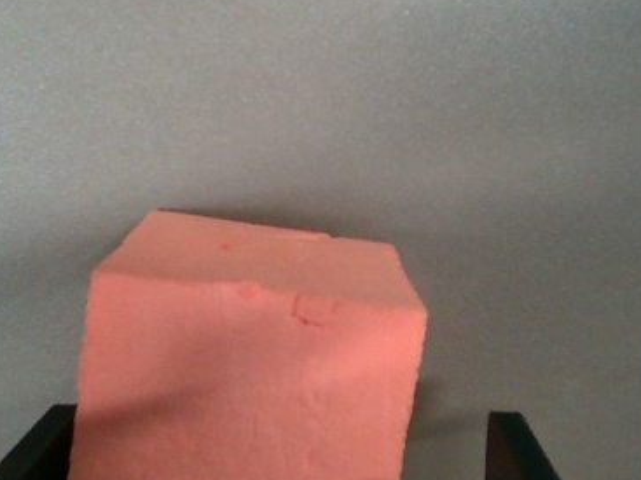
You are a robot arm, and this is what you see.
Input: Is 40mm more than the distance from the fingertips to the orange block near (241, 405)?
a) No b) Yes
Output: a
